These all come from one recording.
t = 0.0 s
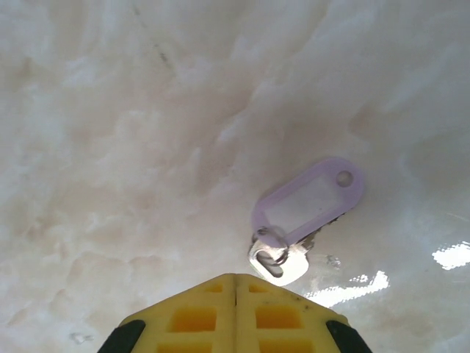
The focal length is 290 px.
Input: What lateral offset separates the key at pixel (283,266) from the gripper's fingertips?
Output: Right 21 millimeters.
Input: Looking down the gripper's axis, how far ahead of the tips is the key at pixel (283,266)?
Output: 30 millimeters.
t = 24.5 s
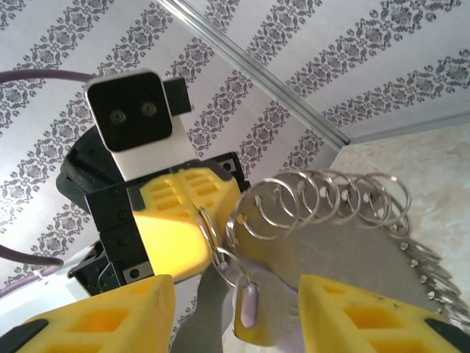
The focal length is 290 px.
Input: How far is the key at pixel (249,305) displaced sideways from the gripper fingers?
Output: Right 5 millimeters.
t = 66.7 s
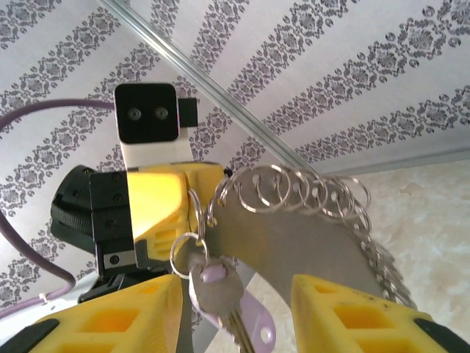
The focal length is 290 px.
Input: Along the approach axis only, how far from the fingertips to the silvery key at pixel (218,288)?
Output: 15 millimeters.
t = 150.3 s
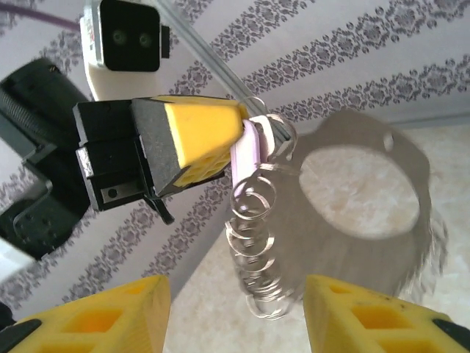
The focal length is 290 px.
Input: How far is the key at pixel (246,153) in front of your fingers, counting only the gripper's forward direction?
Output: 71 millimeters.
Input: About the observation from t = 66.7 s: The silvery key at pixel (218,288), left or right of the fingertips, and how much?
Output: Left 7 millimeters.
